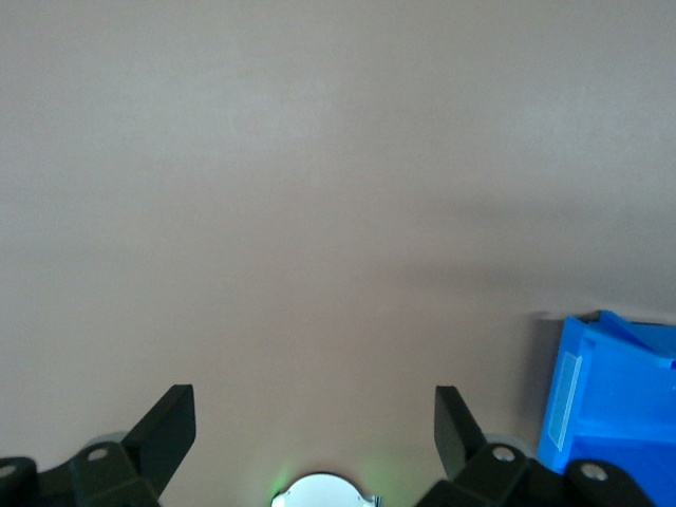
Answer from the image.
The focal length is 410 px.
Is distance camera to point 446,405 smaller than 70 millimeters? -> No
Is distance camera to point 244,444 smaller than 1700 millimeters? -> Yes
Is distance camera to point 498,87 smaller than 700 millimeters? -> Yes
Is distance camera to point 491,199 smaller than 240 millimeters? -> No
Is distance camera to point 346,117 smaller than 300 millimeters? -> No
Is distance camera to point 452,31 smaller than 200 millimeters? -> No
